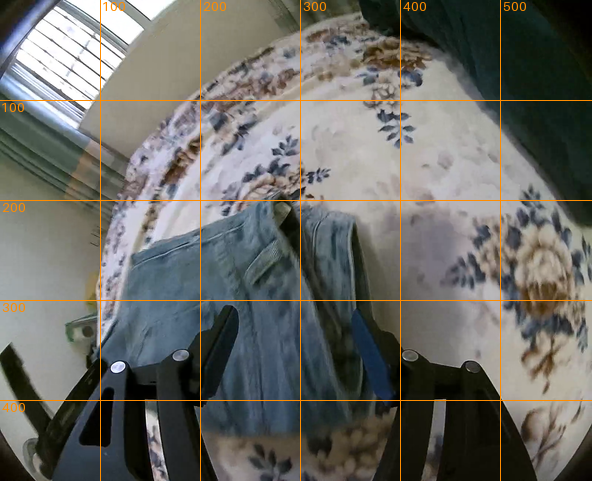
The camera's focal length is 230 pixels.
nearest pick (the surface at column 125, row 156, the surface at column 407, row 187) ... surface at column 407, row 187
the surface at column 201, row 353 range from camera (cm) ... 7.4
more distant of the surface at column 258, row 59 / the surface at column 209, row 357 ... surface at column 258, row 59
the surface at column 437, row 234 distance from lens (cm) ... 25.4
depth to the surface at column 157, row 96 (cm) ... 80.4
